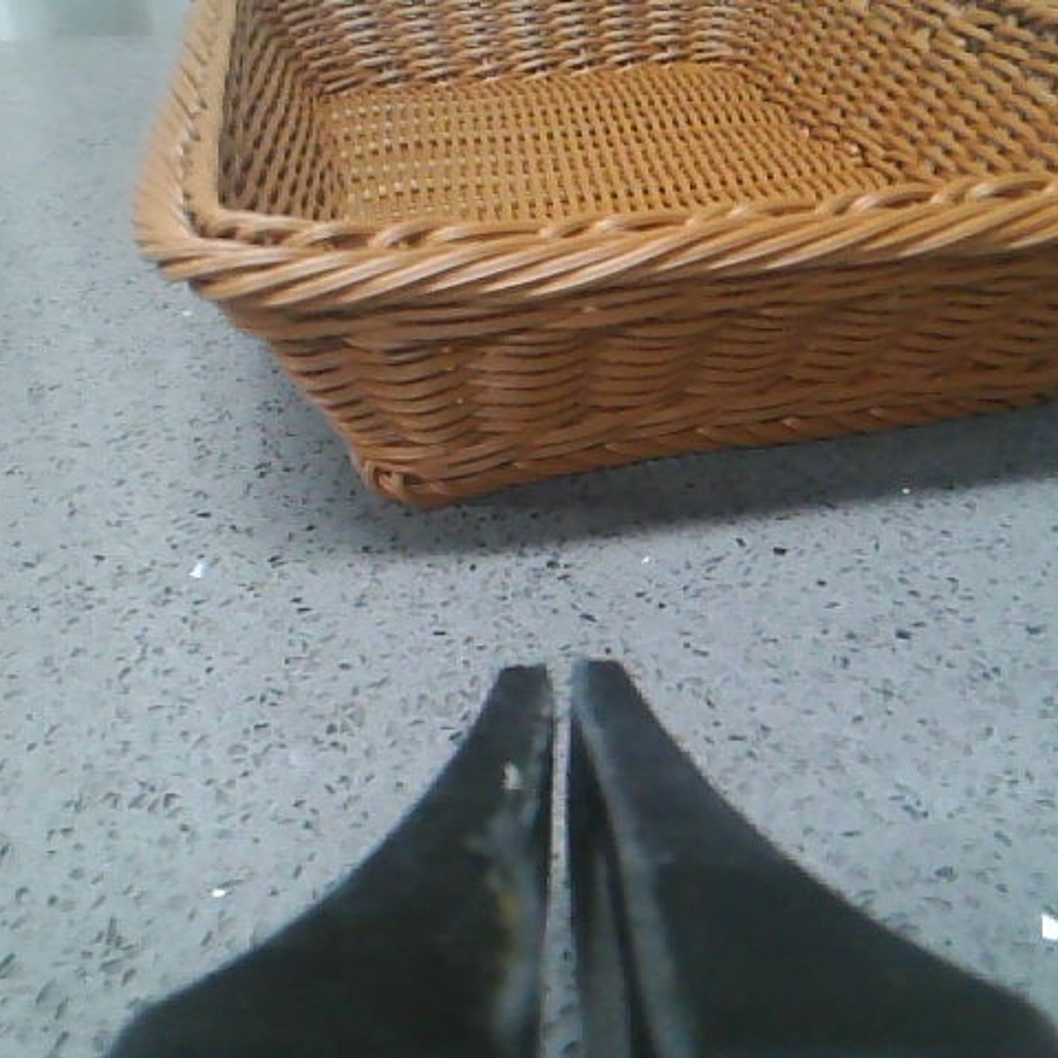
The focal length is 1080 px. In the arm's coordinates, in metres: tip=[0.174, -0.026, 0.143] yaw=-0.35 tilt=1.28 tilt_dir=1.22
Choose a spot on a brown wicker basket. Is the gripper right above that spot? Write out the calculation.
Brown wicker basket: pixel (686, 329)
Going straight down, the gripper lands at: (541, 980)
Error right in the image ≈ 0.023 m
Error up in the image ≈ 0.094 m
Image right, in the arm's axes = (cos(yaw), sin(yaw)) = (cos(-0.35), sin(-0.35)) = (0.939, -0.343)
Image up, in the arm's axes = (-sin(yaw), cos(yaw)) = (0.343, 0.939)
Move = error right · image right + error up · image up = 0.023 · (0.939, -0.343) + 0.094 · (0.343, 0.939) = (0.054, 0.080) m
New position = tip + move = (0.174, -0.026) + (0.054, 0.080) = (0.228, 0.054) m
Length of the move = √(0.054² + 0.080²) = 0.097 m
Lined up (within 0.02 m)? 0.097 ≥ 0.02, so no
